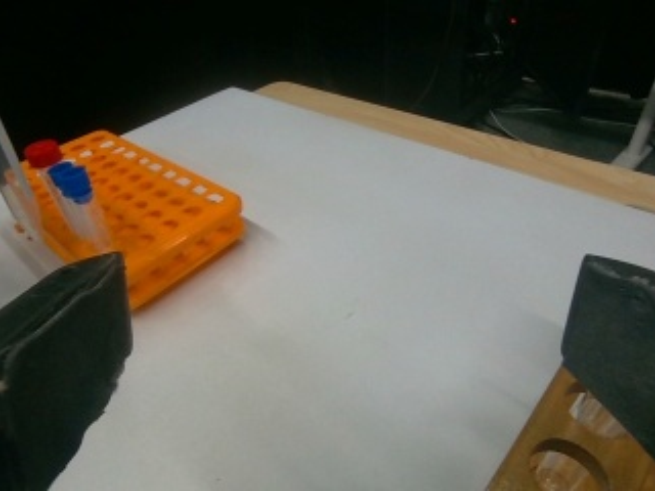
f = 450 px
- What's farther from the viewpoint: the point at 156,444 or the point at 422,205?
- the point at 422,205
- What's farther from the viewpoint: the point at 580,391 or the point at 457,31?
- the point at 457,31
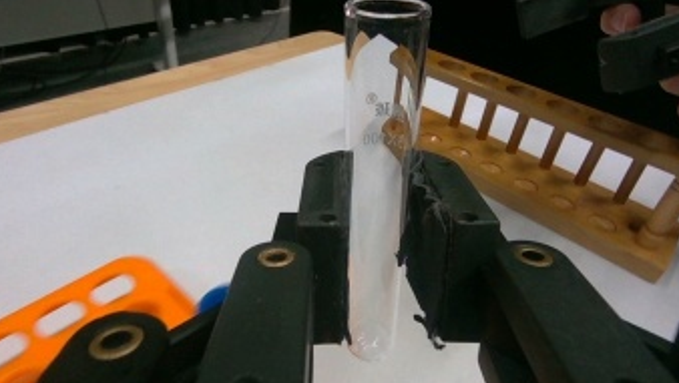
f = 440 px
- What's farther from the viewpoint: the point at 491,235 or the point at 151,113?
- the point at 151,113
- What's farther from the viewpoint: the point at 396,83 or the point at 141,53?
- the point at 141,53
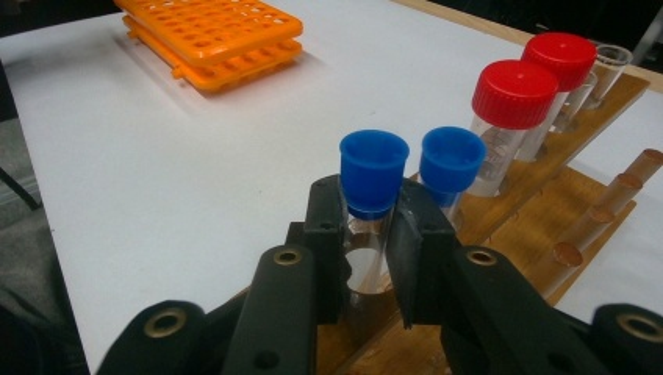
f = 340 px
- What's farther from the viewpoint: the point at 408,141 or the point at 449,153?
- the point at 408,141
- What's farther from the viewpoint: the point at 297,102 or the point at 380,249?
- the point at 297,102
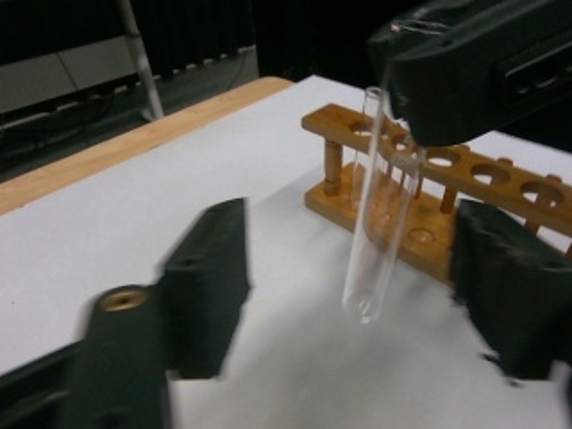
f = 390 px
- What's farther from the viewpoint: the point at 249,102 or the point at 154,297?
- the point at 249,102
- What's farther from the viewpoint: the point at 485,240 or the point at 242,18?
- the point at 242,18
